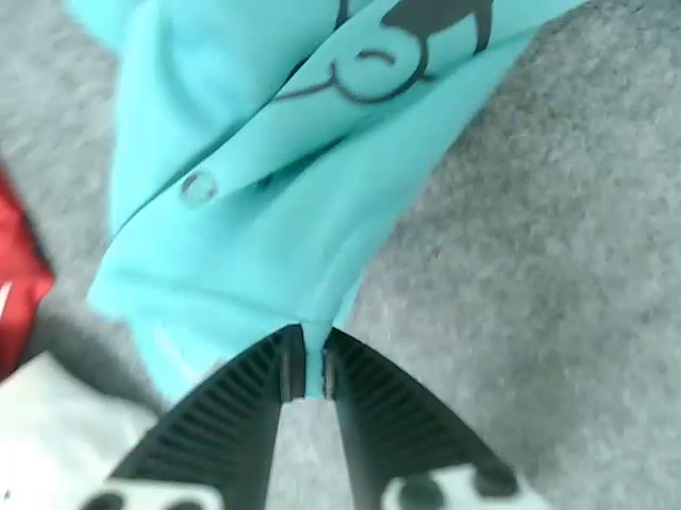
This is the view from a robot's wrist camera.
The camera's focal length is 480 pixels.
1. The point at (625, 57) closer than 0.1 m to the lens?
nope
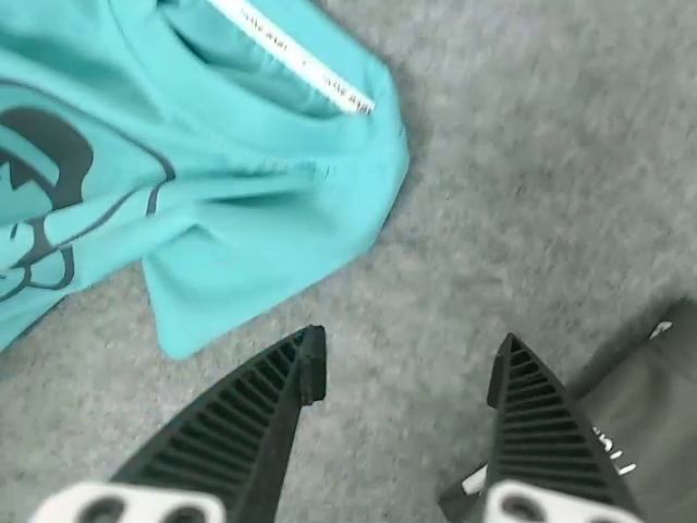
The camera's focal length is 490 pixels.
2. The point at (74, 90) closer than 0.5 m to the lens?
yep
